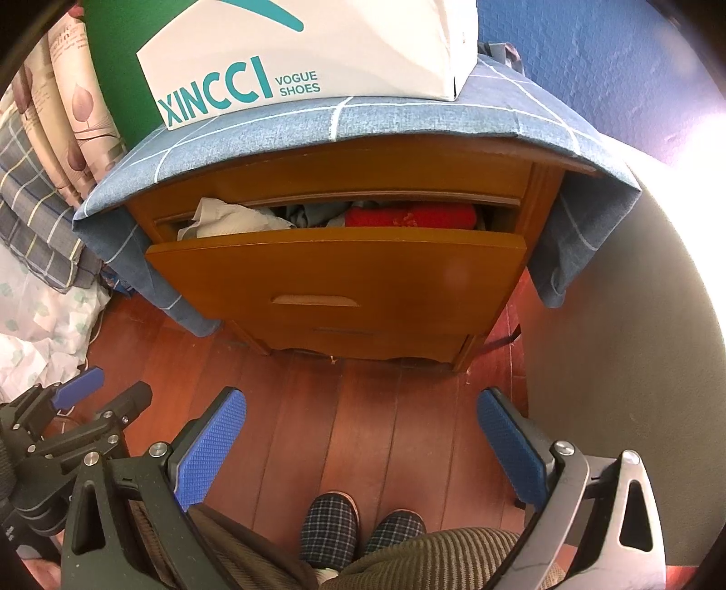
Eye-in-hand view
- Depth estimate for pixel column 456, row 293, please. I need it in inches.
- Approximately 10.9 in.
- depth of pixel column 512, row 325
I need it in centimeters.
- Pixel column 512, row 325 sits about 60.8 cm away.
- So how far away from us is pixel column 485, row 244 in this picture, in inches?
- Depth: 8.2 in.
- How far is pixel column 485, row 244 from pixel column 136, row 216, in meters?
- About 0.387 m.
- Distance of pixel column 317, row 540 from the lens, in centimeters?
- Roughly 34.7 cm.
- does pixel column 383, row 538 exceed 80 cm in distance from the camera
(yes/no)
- No
